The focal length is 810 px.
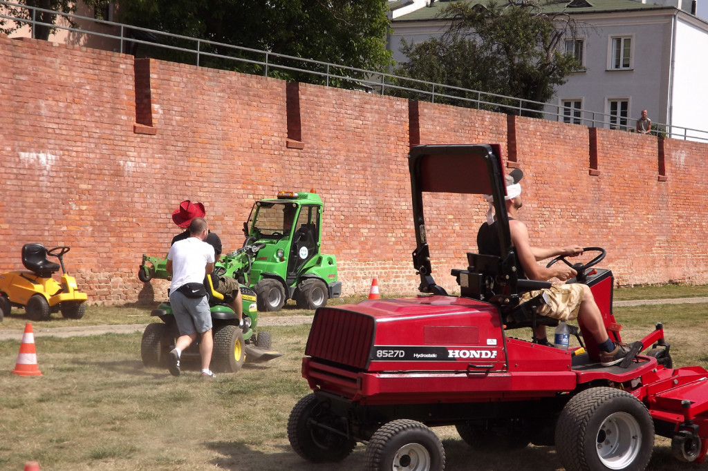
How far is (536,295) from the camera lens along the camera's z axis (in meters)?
5.41

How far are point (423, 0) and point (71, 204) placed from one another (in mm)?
36959

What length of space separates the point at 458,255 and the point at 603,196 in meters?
6.75

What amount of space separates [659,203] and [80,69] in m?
19.8

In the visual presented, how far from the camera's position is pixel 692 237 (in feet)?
93.5

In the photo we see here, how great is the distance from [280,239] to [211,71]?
3.74 metres

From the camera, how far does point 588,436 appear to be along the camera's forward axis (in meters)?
5.19

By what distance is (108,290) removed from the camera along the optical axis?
579 inches

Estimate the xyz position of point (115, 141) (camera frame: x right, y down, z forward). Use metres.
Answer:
(-4.36, -1.71, 14.84)

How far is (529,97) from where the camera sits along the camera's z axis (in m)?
36.2

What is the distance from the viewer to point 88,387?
7785mm

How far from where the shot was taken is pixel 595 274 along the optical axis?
5953 mm

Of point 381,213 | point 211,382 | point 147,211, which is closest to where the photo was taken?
point 211,382

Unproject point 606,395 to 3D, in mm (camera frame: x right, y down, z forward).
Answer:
(1651, 1046, 5316)

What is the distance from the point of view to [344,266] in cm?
1867

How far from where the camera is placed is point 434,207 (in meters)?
20.6

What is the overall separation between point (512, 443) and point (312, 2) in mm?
23417

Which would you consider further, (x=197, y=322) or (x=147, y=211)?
(x=147, y=211)

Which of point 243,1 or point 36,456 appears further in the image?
point 243,1

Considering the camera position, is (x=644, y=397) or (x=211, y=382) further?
(x=211, y=382)

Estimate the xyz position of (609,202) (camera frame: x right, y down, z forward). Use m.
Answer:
(7.98, -1.03, 25.41)

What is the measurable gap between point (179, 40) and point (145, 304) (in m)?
13.0

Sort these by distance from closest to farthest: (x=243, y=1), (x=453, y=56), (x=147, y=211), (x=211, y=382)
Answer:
(x=211, y=382), (x=147, y=211), (x=243, y=1), (x=453, y=56)
